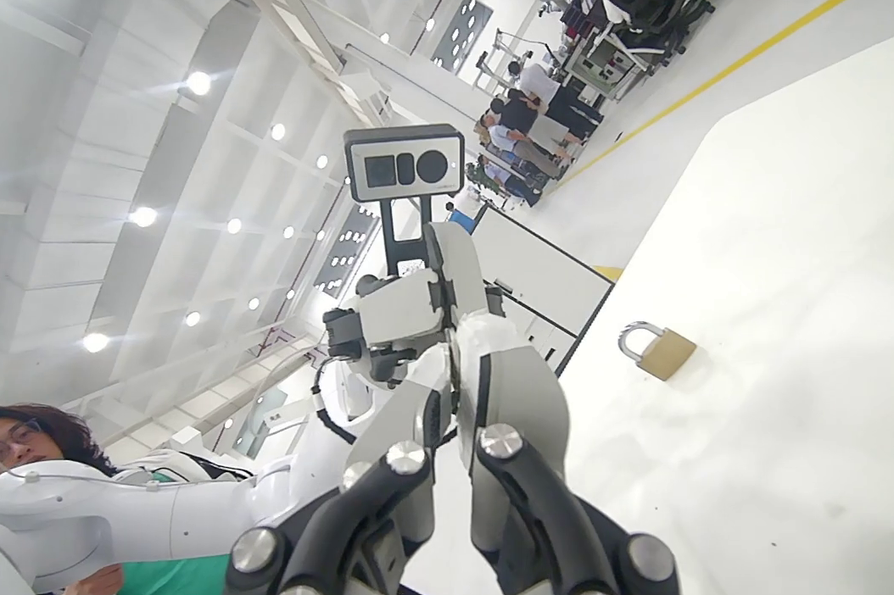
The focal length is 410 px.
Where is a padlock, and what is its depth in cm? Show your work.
Location: (672, 349)
Edge pixels: (643, 369), (664, 328)
Size in the image = sqrt((664 - 643)^2 + (369 - 328)^2) = 46 px
Real size: about 4.0 cm
Depth = focal length * real size / size in the image = 410 * 4.0 / 46 = 35.7 cm
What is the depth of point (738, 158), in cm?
44.2
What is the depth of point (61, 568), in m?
0.427
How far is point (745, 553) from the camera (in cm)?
21.9
